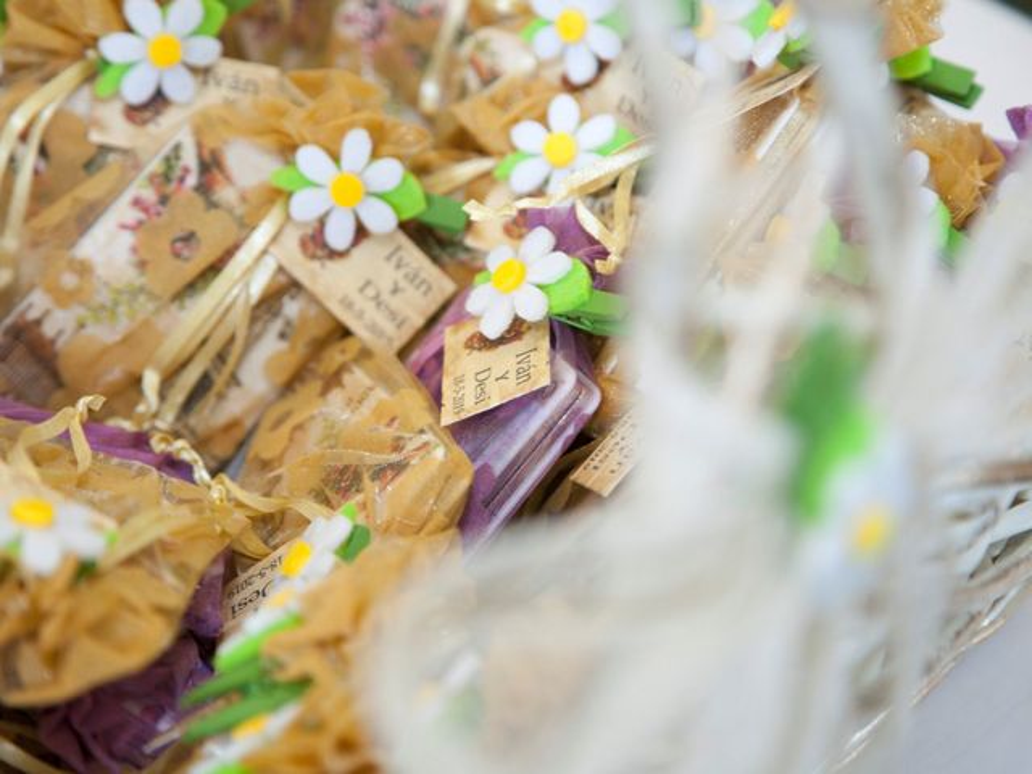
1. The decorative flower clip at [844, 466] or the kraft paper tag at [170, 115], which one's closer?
The decorative flower clip
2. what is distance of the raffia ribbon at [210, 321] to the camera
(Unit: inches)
Approximately 17.0 in
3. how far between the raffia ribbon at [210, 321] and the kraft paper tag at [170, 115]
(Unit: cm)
Approximately 5.1 cm
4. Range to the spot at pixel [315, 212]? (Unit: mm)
Approximately 426 mm
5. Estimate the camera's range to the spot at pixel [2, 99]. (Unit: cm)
Approximately 43.3 cm
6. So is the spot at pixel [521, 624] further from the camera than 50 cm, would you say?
No
